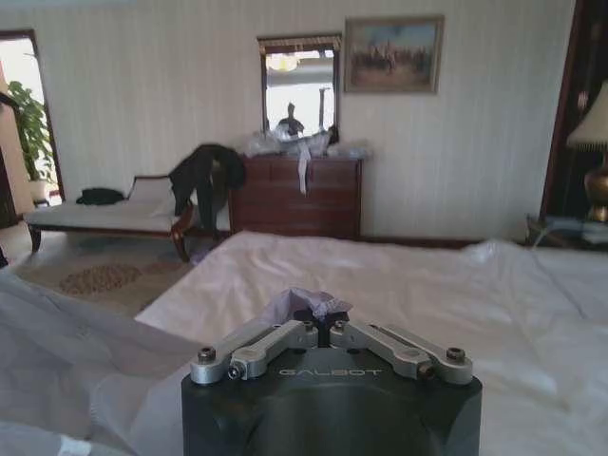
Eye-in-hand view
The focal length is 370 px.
(1) What depth does the camera see the point at (142,112) at?
[A] 7.0 ft [B] 12.4 ft
Solution: B
(2) Distance of the point at (323,237) from the lens?
[A] 10.6 ft [B] 3.4 ft [C] 6.0 ft [D] 18.7 ft
Solution: A
(3) Of the point at (180,188) and the point at (82,28), which sits deeper in the scene?
[A] the point at (82,28) [B] the point at (180,188)
Solution: A
